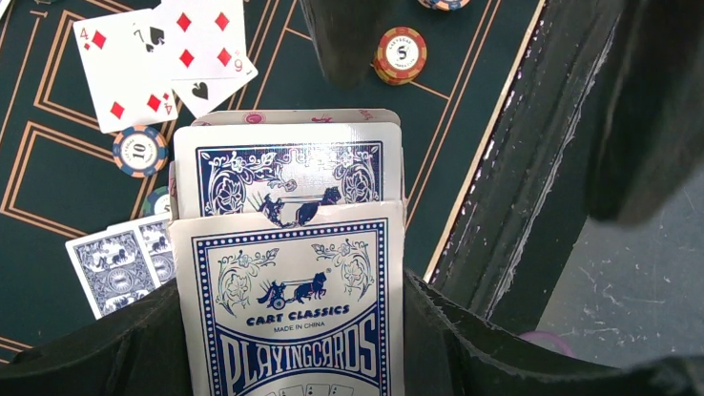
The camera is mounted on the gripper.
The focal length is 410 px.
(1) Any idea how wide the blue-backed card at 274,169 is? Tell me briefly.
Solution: 1.1 in or so.
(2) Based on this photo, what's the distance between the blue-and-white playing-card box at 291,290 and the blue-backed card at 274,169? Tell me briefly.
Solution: My estimate is 1.3 in.
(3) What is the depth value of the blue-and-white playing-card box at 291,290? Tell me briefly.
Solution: I'd say 4.5 in.
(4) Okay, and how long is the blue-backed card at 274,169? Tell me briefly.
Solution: It comes to about 2.4 in.
